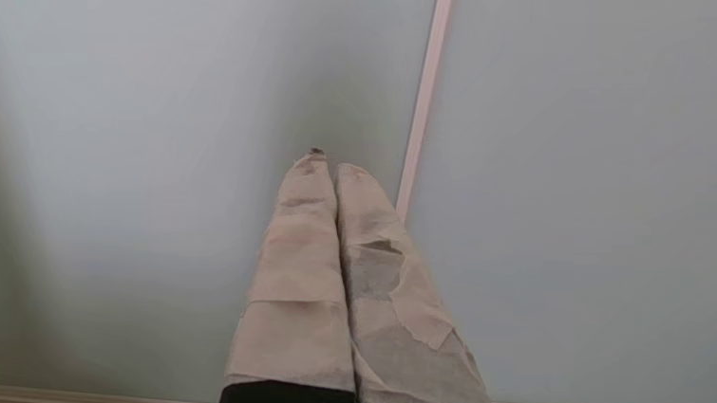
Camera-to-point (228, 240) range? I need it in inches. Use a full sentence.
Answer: The image puts point (228, 240) at a depth of 23.8 inches.
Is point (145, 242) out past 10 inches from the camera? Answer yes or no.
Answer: yes
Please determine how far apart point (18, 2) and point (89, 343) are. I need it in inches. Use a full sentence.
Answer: The segment joining point (18, 2) and point (89, 343) has a length of 15.6 inches.
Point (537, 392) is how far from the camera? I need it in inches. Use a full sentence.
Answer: In this image, the depth of point (537, 392) is roughly 29.2 inches.
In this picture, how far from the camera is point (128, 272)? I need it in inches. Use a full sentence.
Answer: Point (128, 272) sits 24.5 inches from the camera.
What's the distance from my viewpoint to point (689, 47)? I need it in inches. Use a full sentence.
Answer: From the look of it, point (689, 47) is 20.5 inches from the camera.
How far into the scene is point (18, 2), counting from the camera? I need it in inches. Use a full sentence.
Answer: The depth of point (18, 2) is 18.4 inches.
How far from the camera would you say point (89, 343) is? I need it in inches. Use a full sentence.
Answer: The range from the camera to point (89, 343) is 26.7 inches.
